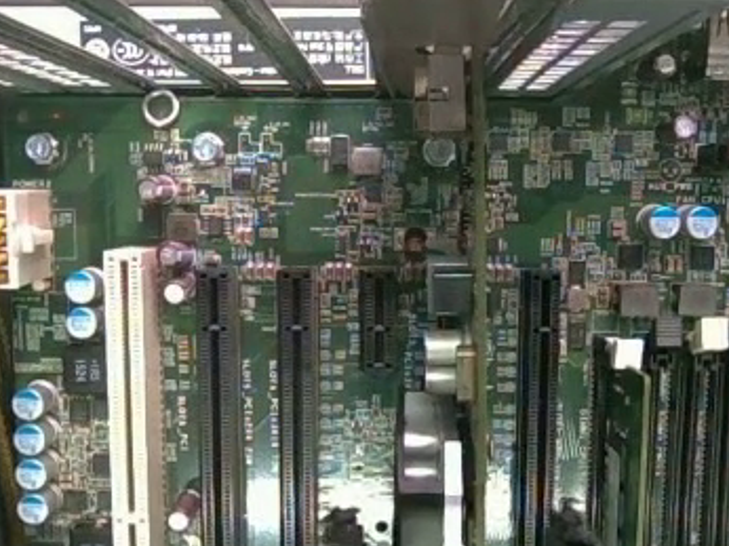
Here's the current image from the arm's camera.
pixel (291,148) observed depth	21.2 centimeters
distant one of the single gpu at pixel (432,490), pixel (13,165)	Pixel (13,165)
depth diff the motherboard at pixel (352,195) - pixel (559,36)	8.7 centimeters
